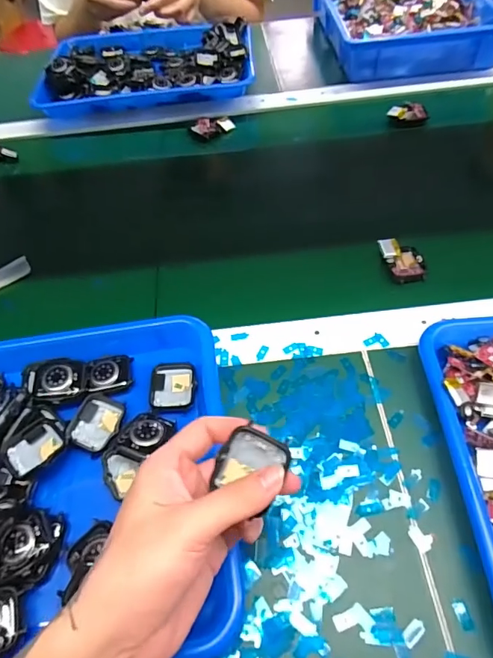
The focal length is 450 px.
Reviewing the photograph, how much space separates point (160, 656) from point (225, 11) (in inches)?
39.12

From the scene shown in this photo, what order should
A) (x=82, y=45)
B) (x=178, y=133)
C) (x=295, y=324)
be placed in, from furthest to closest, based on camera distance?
(x=82, y=45)
(x=178, y=133)
(x=295, y=324)

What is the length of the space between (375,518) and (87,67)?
0.717 m

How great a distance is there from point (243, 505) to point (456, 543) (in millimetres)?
173

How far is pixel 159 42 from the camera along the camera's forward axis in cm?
75.8

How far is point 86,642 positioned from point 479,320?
352 millimetres

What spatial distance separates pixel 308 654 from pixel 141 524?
0.476 feet

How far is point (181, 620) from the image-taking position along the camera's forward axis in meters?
0.230

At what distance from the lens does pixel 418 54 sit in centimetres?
65.3

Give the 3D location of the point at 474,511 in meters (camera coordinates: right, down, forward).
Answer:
(0.149, 0.119, 0.294)

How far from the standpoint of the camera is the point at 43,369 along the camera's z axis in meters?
0.381

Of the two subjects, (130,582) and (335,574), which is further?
(335,574)

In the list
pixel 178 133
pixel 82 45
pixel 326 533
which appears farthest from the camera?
pixel 82 45

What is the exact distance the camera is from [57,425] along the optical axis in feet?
1.168

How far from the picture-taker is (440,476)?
1.091 feet

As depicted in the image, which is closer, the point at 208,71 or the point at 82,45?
the point at 208,71

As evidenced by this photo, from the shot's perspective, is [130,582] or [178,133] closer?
[130,582]

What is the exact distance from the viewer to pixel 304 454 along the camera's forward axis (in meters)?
0.348

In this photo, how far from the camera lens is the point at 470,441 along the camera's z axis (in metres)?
0.329

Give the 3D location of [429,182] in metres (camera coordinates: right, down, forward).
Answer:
(0.432, -0.345, 1.064)

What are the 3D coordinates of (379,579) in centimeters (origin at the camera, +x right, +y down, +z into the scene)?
(8.8, 16.5, 29.7)

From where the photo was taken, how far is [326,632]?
28.2 cm

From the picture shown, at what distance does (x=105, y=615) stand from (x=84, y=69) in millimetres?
717
